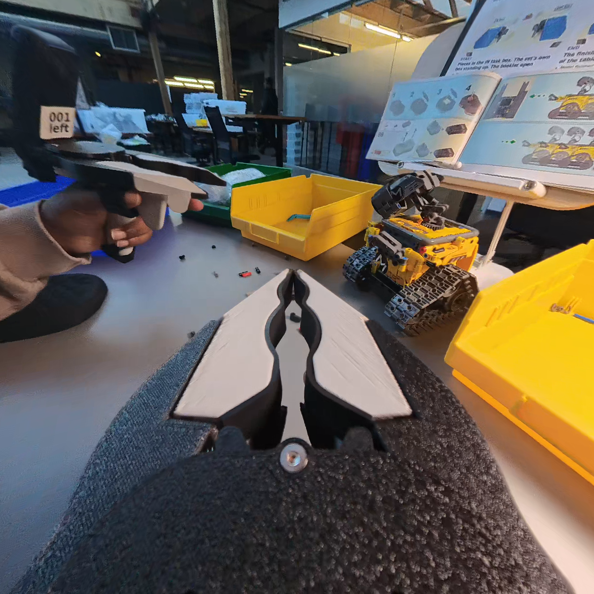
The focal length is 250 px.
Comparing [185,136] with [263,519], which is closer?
[263,519]

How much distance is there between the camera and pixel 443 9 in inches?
119.81

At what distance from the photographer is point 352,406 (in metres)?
0.066

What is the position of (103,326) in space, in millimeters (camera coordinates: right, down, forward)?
(-244, 38, 315)

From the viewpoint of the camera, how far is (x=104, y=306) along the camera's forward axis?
1.147 feet

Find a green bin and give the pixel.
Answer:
[279,172]

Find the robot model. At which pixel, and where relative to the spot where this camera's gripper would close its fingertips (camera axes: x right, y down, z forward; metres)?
[418, 257], offset (0.136, -0.030, 0.127)

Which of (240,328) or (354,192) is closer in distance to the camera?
(240,328)

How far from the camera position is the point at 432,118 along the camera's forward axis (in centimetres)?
40.5

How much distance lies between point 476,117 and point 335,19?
574.1cm

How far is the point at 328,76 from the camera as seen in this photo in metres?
4.474

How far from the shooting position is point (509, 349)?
30.4 centimetres

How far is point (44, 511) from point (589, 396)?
1.563 ft

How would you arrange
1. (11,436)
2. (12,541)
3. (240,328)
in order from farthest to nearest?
(11,436) > (12,541) > (240,328)

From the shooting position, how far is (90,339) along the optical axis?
0.296 meters

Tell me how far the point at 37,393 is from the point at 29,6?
27.023 ft

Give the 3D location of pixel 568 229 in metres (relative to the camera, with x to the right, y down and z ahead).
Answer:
(1.609, -0.403, 1.479)

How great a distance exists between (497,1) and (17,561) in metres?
0.778

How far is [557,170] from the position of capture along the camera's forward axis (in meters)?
0.303
